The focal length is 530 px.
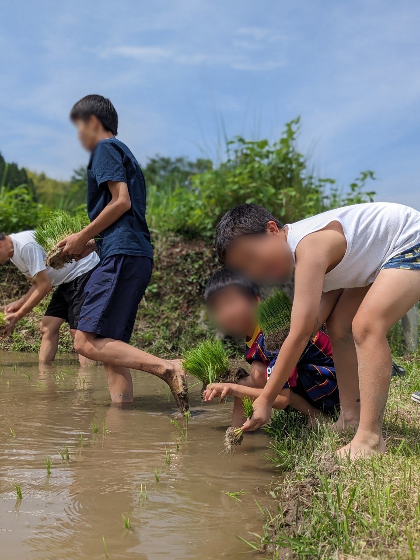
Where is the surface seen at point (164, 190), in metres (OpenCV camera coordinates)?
(-0.83, -1.63, 9.69)

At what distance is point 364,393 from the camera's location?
248 centimetres

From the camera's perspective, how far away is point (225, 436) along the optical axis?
8.93 feet

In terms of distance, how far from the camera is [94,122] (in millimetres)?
3938

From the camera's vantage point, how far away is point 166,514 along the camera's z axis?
2.01m

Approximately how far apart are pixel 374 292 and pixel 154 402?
7.08 ft

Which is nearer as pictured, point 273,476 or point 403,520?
point 403,520

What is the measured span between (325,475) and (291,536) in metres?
0.35

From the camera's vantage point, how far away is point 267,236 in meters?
2.68

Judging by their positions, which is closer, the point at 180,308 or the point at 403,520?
the point at 403,520

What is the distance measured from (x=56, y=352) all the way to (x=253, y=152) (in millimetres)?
3925

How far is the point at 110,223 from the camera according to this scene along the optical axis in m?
3.74

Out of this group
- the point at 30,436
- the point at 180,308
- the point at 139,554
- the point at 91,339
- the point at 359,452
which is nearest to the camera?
the point at 139,554

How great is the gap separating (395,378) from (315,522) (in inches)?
109

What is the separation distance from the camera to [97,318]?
3.66m

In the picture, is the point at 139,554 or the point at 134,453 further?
the point at 134,453

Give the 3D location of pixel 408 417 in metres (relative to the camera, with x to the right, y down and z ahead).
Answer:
(1.20, 0.83, 3.21)

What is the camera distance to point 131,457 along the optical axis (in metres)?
2.66

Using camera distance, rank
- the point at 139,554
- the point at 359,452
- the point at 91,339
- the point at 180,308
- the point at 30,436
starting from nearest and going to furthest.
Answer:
the point at 139,554, the point at 359,452, the point at 30,436, the point at 91,339, the point at 180,308

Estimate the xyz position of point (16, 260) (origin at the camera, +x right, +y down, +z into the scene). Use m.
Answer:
(-1.99, -0.20, 5.46)

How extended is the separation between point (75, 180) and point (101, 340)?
91.8 feet

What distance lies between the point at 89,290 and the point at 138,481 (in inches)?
67.4

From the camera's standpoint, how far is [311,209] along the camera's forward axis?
7.46 meters
